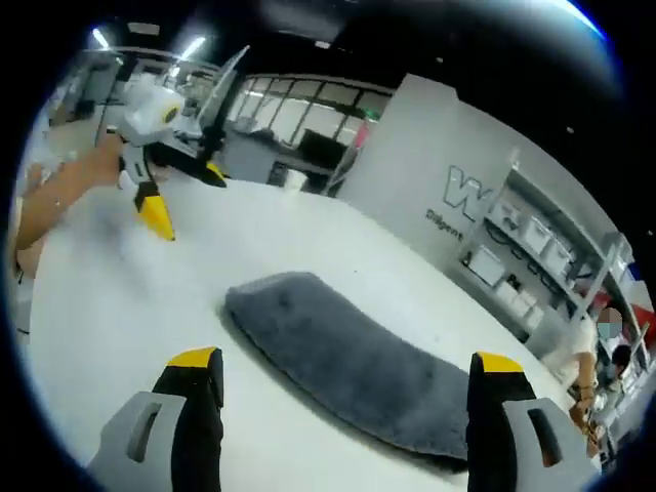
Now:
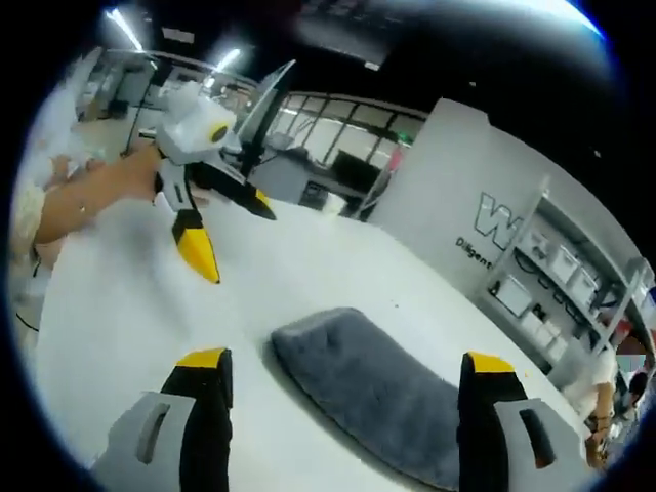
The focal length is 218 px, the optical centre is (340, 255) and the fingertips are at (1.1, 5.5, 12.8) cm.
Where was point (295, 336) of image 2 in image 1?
[247, 295]
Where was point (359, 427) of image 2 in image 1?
[311, 381]
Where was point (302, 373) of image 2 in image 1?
[255, 329]
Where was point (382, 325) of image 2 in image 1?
[339, 289]
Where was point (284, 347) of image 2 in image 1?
[237, 305]
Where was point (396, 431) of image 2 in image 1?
[349, 385]
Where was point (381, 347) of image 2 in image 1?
[337, 309]
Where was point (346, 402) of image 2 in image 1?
[298, 356]
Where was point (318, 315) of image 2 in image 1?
[272, 277]
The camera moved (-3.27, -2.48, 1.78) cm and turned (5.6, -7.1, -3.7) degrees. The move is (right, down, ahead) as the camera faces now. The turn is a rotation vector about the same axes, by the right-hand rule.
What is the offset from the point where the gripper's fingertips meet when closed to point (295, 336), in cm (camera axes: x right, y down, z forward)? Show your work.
In image 1: (247, 295)
Lens distortion: too large to triangulate
Depth ≈ 20.3 cm
Right of the camera ≈ -4.5 cm
Down from the camera ≈ 8.1 cm
Offset = (right, down, depth) - fingertips = (-4.5, 8.1, 20.3) - (1.1, 5.5, 12.8) = (-5.6, 2.6, 7.5) cm
Between the fingers? no
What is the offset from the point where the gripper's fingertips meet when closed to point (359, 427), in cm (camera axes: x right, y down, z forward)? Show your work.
In image 1: (311, 381)
Lens distortion: too large to triangulate
Depth ≈ 16.3 cm
Right of the camera ≈ 1.9 cm
Down from the camera ≈ 16.8 cm
Offset = (right, down, depth) - fingertips = (1.9, 16.8, 16.3) - (1.1, 5.5, 12.8) = (0.8, 11.3, 3.5) cm
Between the fingers? no
